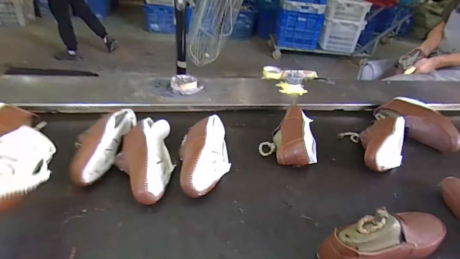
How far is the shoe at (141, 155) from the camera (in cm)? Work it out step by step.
Opposite edges: (146, 117), (146, 204)
True span parallel to the image plane ≈ 19.2 cm
Span in the image = 204 - 117 = 87 px
Focal length ≈ 300 px
Distance = focal length · true span / span in the image = 300 · 19.2 / 87 = 66.2 cm
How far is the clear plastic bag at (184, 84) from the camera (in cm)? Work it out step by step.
Opposite edges: (170, 85), (203, 85)
True span parallel to the image plane ≈ 10.9 cm
Span in the image = 203 - 170 = 33 px
Distance = focal length · true span / span in the image = 300 · 10.9 / 33 = 99.1 cm
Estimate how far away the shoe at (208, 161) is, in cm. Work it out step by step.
Opposite edges: (203, 118), (205, 194)
True span parallel to the image plane ≈ 17.4 cm
Span in the image = √((205 - 203)² + (194 - 118)²) = 76 px
Distance = focal length · true span / span in the image = 300 · 17.4 / 76 = 68.7 cm
